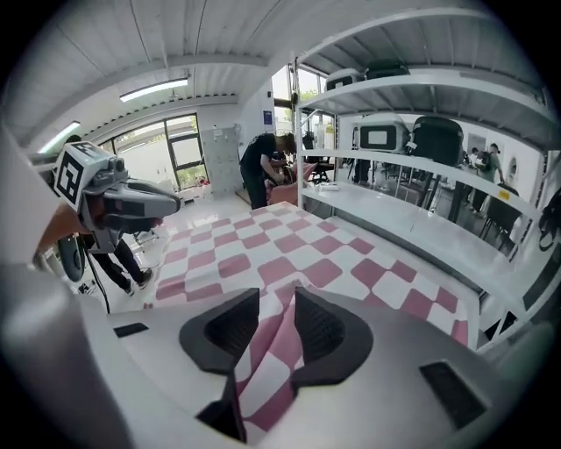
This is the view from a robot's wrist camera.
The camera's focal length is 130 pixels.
Input: Looking at this photo, is point (264, 139) farther from the camera than point (158, 174)?
Output: no
Input: What depth does the camera see point (179, 255) at in meters?
Output: 0.369 metres
Input: Report the point-to-point distance between point (383, 289) and point (207, 292). In meters, please.
Output: 0.389 metres
Input: how about point (243, 142), is it farther than 2 metres from the camera
Output: yes
Input: Is point (207, 292) in excess of 0.5 metres from the lens?
Output: no
Input: From the camera, how far is point (286, 254) in meters?
Output: 0.359 metres
